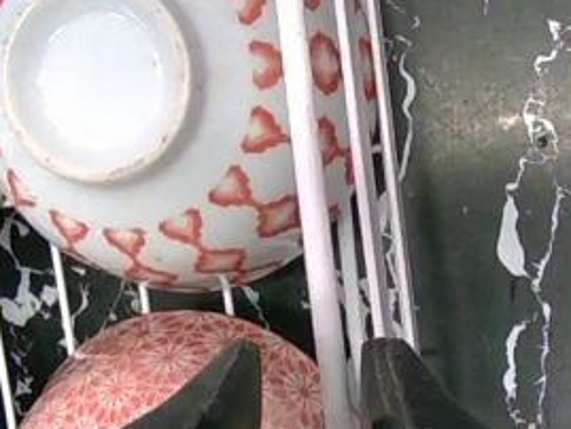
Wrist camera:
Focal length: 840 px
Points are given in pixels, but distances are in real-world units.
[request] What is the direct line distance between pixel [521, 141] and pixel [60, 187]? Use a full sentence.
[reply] The distance separating pixel [521, 141] and pixel [60, 187] is roughly 0.148 m.
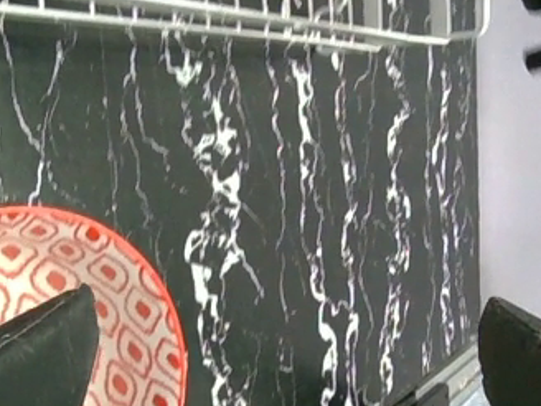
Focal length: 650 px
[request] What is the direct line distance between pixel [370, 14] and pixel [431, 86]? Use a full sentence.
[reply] The distance separating pixel [370, 14] and pixel [431, 86] is roughly 0.233 m.
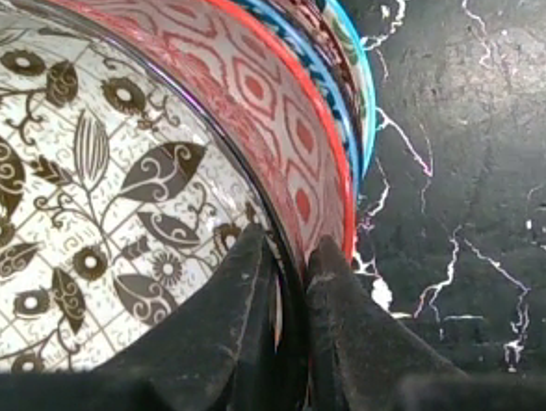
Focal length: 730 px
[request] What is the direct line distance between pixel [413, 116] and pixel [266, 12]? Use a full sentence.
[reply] The distance separating pixel [413, 116] and pixel [266, 12] is roughly 0.130 m.
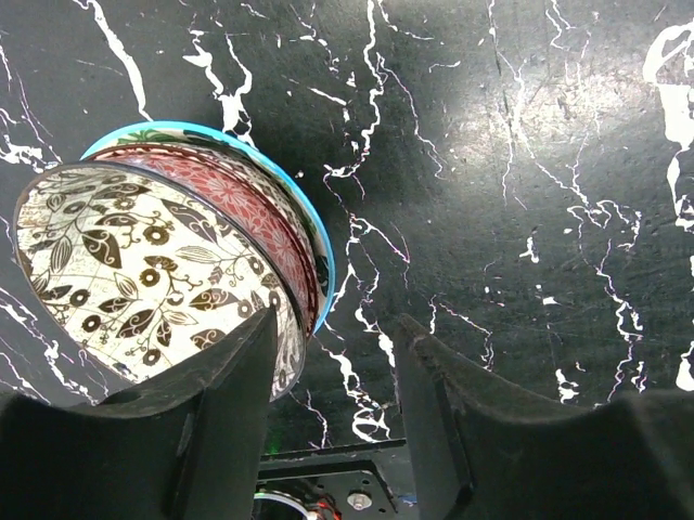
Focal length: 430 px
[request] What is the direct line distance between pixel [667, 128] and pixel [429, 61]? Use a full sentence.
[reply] The distance separating pixel [667, 128] and pixel [429, 61] is roughly 0.106 m.
